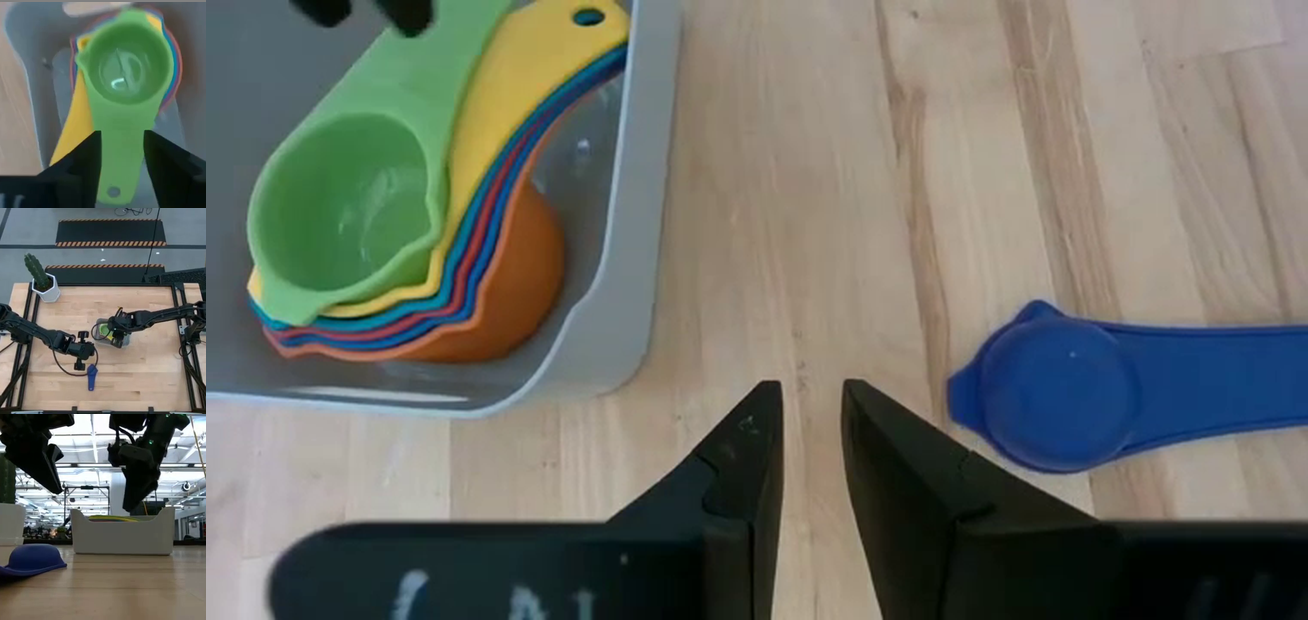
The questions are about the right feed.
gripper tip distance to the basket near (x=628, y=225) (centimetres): 9.9
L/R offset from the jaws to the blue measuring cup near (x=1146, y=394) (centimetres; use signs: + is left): -11.4
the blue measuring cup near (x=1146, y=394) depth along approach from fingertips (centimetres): 6.4
